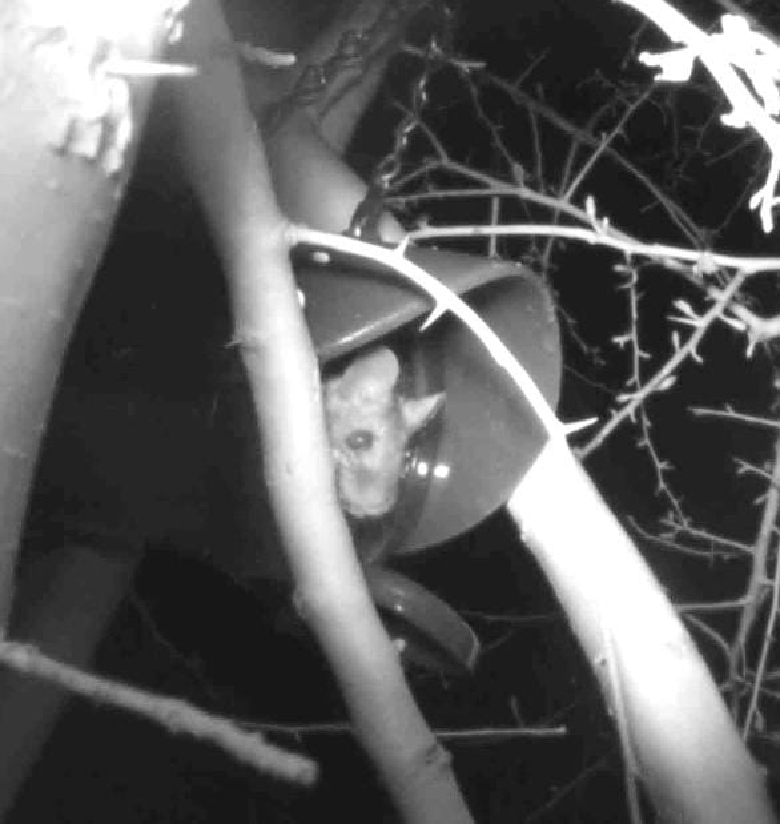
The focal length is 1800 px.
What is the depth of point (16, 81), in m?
0.40
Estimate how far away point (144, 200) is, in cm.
53.5
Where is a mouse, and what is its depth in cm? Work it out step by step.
Position in the image: (373, 430)
Edges: (366, 518), (378, 346)
Apparent size = √((378 - 366)² + (518 - 346)²) = 172 px
Real size ≈ 5.5 cm
Depth = focal length × real size / apparent size = 1800 × 5.5 / 172 = 57.6 cm
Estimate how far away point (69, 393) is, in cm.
54.1
